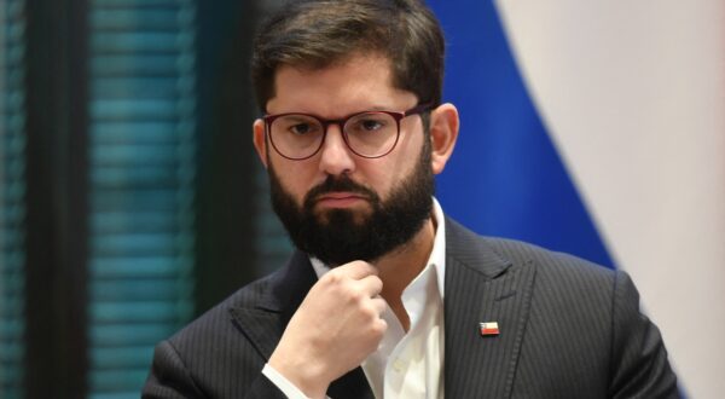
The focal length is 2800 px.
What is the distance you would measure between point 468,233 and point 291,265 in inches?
14.1

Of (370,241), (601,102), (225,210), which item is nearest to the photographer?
(370,241)

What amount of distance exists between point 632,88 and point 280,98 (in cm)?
113

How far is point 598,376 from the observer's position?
511 cm

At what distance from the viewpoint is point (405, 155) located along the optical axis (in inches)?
202

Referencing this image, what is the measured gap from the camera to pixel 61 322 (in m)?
8.32

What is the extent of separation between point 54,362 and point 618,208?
8.94 ft

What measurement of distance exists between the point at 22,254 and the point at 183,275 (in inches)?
19.3

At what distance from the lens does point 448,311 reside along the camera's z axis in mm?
5262

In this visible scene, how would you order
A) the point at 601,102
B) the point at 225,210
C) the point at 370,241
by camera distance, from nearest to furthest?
the point at 370,241
the point at 601,102
the point at 225,210

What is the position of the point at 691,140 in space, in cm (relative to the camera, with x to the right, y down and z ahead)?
(70, -12, 595)

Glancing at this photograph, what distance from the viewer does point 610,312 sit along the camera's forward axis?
5.23m

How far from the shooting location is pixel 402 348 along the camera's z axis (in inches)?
205

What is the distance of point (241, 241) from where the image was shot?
8.30 metres

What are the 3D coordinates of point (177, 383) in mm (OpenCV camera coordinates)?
(-349, 347, 5262)

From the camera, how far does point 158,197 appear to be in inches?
336

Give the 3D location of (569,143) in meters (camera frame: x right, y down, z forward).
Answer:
(0.45, -0.12, 6.12)

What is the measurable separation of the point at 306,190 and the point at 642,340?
689mm

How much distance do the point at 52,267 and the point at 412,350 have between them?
321cm

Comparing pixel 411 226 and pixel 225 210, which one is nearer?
pixel 411 226

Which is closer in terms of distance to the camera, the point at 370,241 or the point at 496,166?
the point at 370,241

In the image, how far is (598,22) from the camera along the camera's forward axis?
19.9ft
